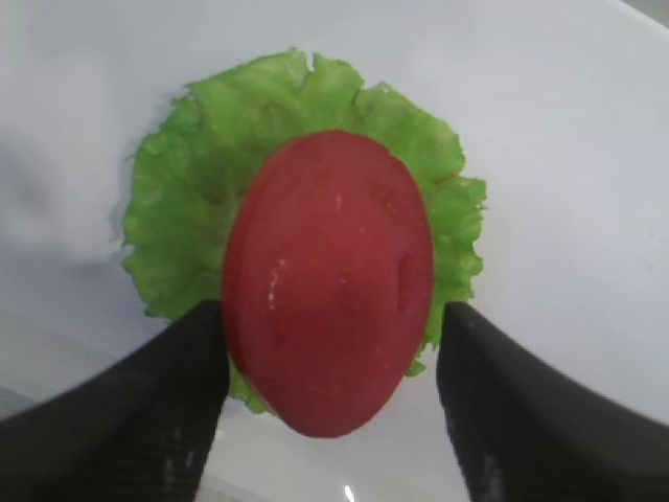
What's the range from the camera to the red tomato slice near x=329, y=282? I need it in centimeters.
I'd say 12.0 centimeters.
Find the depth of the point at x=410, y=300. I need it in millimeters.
135 millimeters.
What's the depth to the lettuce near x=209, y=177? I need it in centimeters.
16.5 centimeters from the camera.
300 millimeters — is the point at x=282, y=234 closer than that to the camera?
yes
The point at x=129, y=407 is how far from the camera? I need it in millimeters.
72 millimeters from the camera.
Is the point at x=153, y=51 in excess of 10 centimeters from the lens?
yes
